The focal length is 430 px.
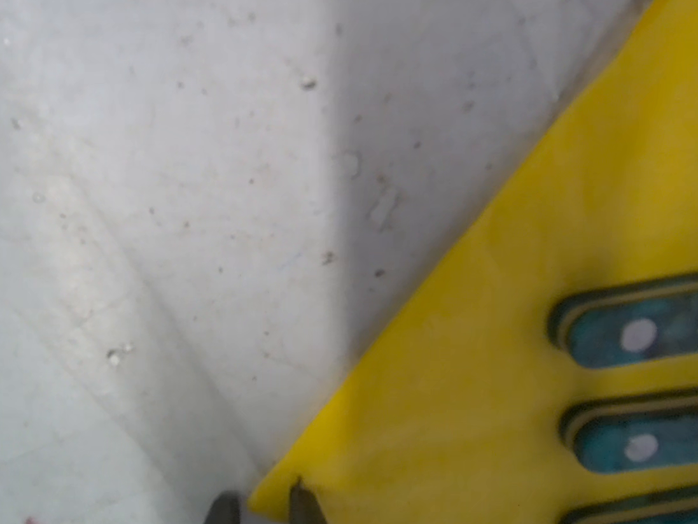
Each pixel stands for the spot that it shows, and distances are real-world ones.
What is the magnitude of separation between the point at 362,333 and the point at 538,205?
3.9cm

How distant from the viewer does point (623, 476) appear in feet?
0.367

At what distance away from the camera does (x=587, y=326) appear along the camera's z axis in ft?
0.292

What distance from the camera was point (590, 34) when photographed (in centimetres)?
8.2

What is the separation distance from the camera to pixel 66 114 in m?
0.062

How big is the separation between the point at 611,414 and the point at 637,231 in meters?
0.035

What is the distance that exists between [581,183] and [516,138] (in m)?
0.015

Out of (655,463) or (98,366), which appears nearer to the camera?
(98,366)

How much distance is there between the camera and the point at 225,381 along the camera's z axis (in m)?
0.082

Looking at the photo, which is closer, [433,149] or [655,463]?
[433,149]

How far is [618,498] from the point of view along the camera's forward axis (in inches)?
4.48

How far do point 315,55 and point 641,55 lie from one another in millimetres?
54

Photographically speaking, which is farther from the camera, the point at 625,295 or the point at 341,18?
the point at 625,295

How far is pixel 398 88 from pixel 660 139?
0.048 m

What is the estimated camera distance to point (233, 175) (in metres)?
0.072

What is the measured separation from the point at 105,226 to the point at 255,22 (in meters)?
0.040

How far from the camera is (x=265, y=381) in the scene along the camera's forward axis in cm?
8.5

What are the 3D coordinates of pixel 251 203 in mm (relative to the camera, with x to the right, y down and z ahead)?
(-18, -10, 74)

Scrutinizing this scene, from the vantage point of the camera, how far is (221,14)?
0.212 feet

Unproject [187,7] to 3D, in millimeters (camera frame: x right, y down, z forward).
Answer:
(-25, -37, 63)

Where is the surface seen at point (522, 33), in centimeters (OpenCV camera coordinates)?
(2.7, -3.5, 7.9)
